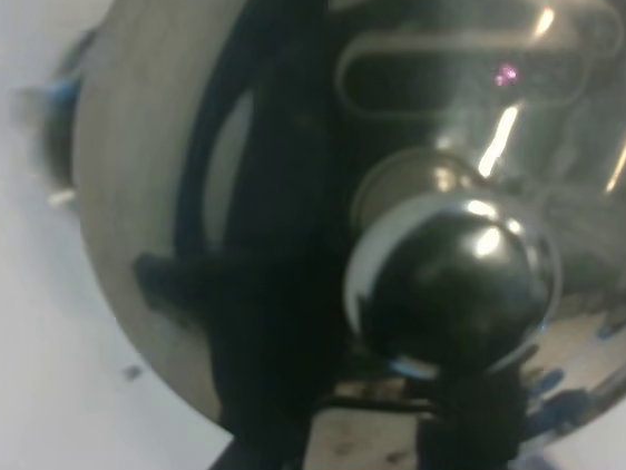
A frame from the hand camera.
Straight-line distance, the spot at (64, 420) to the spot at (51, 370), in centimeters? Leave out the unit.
2.4
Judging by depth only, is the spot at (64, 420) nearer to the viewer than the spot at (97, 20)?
No.
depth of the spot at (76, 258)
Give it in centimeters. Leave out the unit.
29.0
